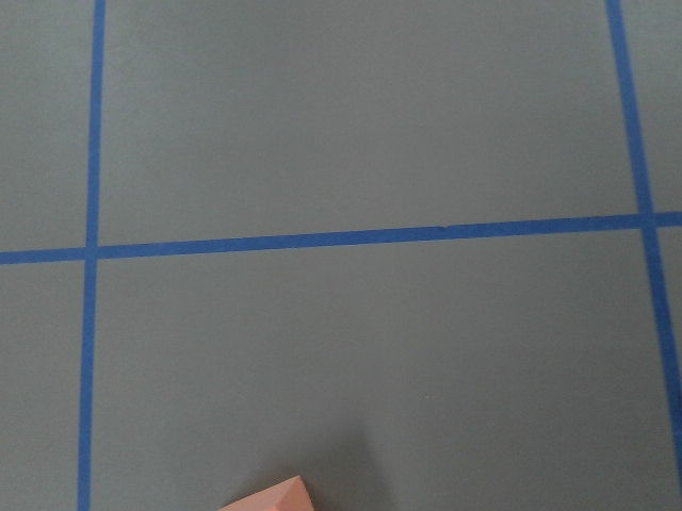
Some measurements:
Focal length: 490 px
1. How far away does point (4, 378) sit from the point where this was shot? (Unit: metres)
0.381
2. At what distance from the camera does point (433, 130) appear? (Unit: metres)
0.367
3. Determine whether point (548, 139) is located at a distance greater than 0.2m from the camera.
Yes
